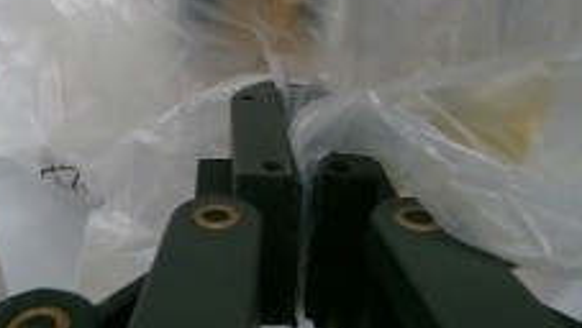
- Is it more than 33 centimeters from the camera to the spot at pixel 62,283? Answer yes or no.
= no
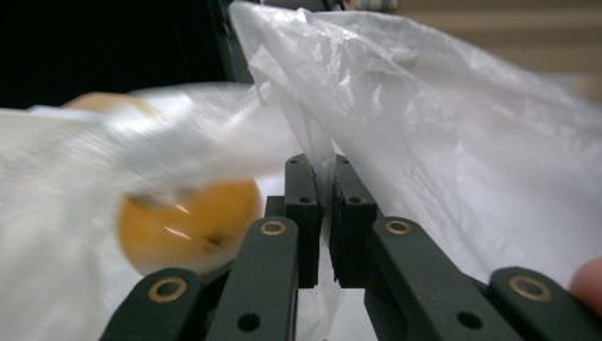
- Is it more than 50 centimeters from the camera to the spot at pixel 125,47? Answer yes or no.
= yes
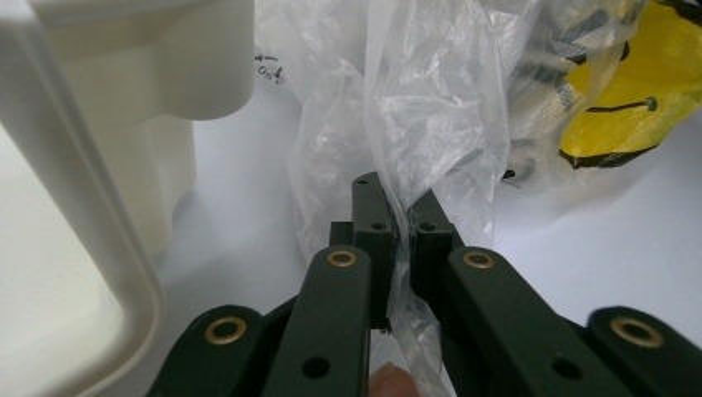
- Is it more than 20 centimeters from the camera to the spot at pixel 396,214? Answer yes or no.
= no
